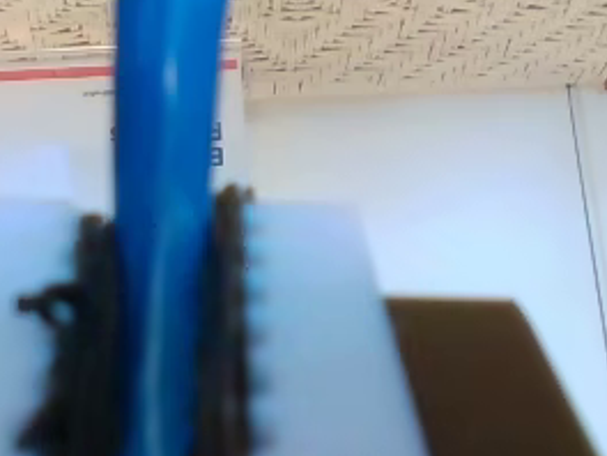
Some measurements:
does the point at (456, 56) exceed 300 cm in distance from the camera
nope
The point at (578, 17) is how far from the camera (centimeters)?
149.3 cm from the camera.
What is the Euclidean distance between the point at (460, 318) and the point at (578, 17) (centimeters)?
My estimate is 144.4 cm.
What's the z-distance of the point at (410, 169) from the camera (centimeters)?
Its depth is about 165.6 cm.
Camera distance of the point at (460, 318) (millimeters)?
It's 93 mm away.
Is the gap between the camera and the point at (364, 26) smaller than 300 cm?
yep
